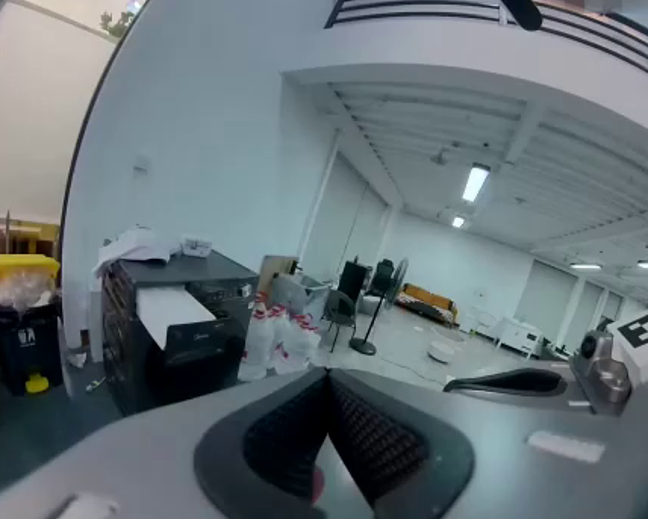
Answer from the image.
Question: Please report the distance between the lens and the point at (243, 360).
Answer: Around 1.39 meters

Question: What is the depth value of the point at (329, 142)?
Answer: Around 2.57 meters

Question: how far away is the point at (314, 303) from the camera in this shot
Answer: Around 2.40 meters

